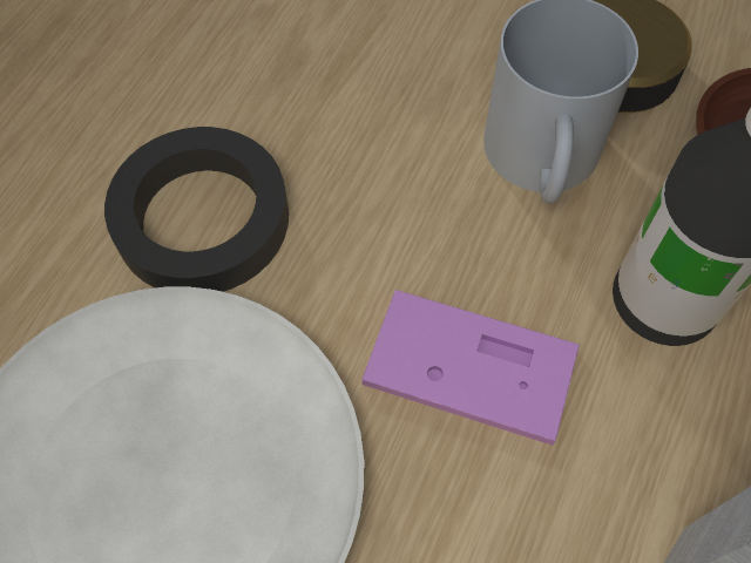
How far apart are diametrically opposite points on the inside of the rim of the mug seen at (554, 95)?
3.0 in
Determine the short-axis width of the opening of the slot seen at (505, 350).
0.5 in
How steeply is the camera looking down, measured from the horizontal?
62 degrees
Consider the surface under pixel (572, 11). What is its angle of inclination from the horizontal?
90 degrees
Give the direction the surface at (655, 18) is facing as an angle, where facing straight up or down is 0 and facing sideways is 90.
0 degrees
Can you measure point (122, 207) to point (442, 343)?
8.4 in
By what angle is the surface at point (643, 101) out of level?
90 degrees
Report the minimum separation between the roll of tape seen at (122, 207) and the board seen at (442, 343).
3.1 in
